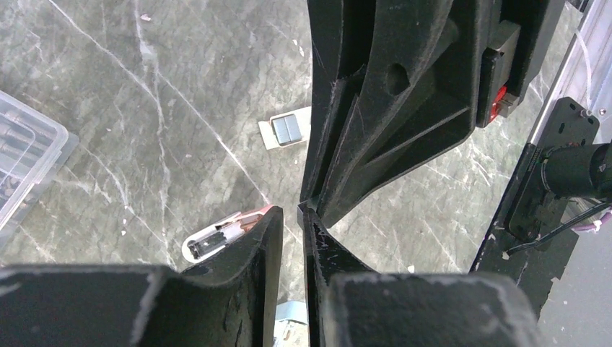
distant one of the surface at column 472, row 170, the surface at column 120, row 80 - the surface at column 472, row 170
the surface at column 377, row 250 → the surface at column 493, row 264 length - 158 mm
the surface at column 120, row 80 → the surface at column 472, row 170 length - 401 mm
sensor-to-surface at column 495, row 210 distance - 388 mm
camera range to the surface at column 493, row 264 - 383 mm
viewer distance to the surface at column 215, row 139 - 314 mm
